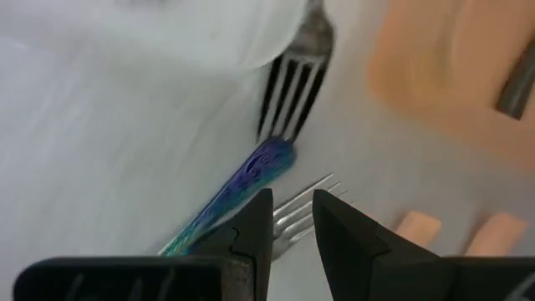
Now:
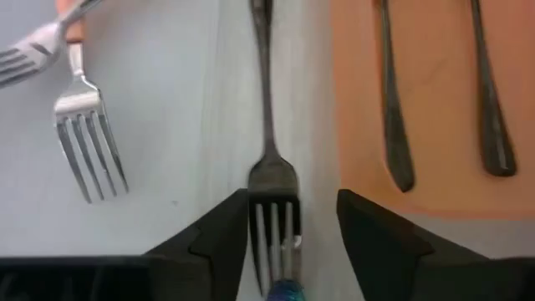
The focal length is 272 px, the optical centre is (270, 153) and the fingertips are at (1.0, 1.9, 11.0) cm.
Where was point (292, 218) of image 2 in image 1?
[310, 84]
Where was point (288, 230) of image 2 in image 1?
[303, 100]
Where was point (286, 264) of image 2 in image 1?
[289, 126]
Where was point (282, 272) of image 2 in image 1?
[283, 131]
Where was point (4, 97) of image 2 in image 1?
out of view
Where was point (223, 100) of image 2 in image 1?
out of view
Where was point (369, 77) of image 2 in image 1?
out of view
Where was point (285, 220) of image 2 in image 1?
[303, 89]
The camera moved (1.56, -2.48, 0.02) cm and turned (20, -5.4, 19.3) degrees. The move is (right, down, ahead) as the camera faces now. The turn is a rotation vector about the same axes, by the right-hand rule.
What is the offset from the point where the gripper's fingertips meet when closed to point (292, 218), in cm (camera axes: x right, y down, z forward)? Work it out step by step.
In image 1: (310, 84)
Lens distortion: small
Without the rotation = (310, 84) rotated by (-20, 5.4, -19.3) degrees = (326, 165)
Parallax in y = 165 − 218 = -53 px
Pixels from centre = 165 − 153 = 12 px
Depth = (focal length × move down − pixels from centre × move ahead) / parallax = (272 × (-2.48) − 12 × 0.02) / (-53) = (-674.56 − 0.24) / (-53) = -674.8 / (-53) = 12.7 cm
Right of the camera = (x − centre x) × depth / focal length = (292 − 270) × 12.7 / 272 = 1.0 cm
Down from the camera = (y − centre y) × depth / focal length = (218 − 153) × 12.7 / 272 = 3.0 cm
From the fingertips = (right, down, depth) − fingertips = (1.0, 3.0, 12.7) − (1.0, 1.9, 11.0) = (0.0, 1.1, 1.7) cm
If I closed now, would that point be between the fingertips? maybe
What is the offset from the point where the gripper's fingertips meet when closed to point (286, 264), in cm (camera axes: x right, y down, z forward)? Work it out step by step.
In image 1: (289, 126)
Lens distortion: small
Without the rotation = (289, 126) rotated by (-20, 5.4, -19.3) degrees = (321, 211)
Parallax in y = 211 − 264 = -53 px
Pixels from centre = 211 − 153 = 58 px
Depth = (focal length × move down − pixels from centre × move ahead) / parallax = (272 × (-2.48) − 58 × 0.02) / (-53) = (-674.56 − 1.16) / (-53) = -675.72 / (-53) = 12.7 cm
Right of the camera = (x − centre x) × depth / focal length = (286 − 270) × 12.7 / 272 = 0.7 cm
Down from the camera = (y − centre y) × depth / focal length = (264 − 153) × 12.7 / 272 = 5.2 cm
From the fingertips = (right, down, depth) − fingertips = (0.7, 5.2, 12.7) − (1.0, 1.9, 11.0) = (-0.3, 3.3, 1.7) cm
If I closed now, would that point be between the fingertips? no
